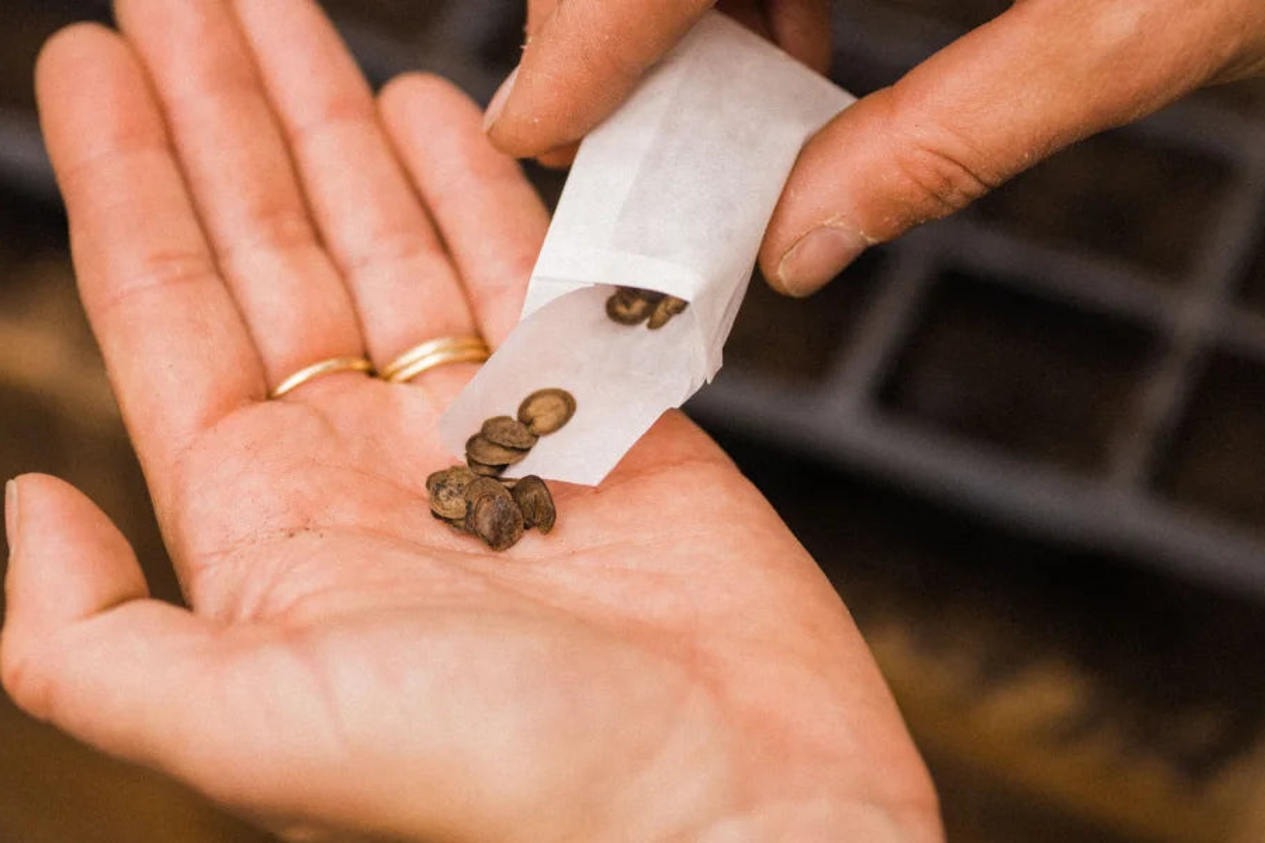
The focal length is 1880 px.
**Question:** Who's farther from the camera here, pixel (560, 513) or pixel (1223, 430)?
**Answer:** pixel (1223, 430)

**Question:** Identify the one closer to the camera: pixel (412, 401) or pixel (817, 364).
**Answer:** pixel (412, 401)

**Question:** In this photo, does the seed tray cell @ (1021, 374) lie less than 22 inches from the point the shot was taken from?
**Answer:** yes

